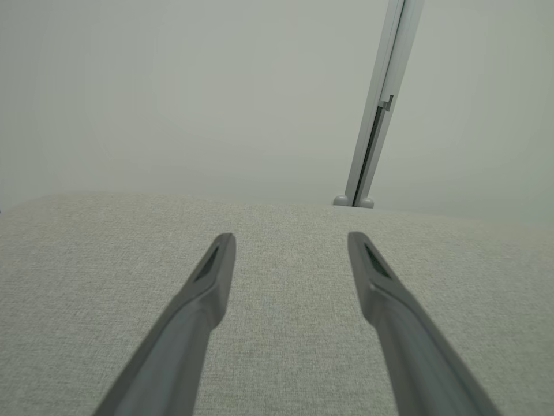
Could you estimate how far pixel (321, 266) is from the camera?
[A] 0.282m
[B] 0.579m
[A] 0.282m
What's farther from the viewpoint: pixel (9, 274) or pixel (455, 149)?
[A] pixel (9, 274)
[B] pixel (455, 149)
[B] pixel (455, 149)
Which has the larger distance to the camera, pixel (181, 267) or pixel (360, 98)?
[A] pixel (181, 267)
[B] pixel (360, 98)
[B] pixel (360, 98)
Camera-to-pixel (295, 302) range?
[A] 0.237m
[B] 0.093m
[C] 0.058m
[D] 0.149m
[A] 0.237m
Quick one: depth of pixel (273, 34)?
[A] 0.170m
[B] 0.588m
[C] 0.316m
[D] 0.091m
[B] 0.588m
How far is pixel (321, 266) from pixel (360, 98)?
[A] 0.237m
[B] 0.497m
[B] 0.497m
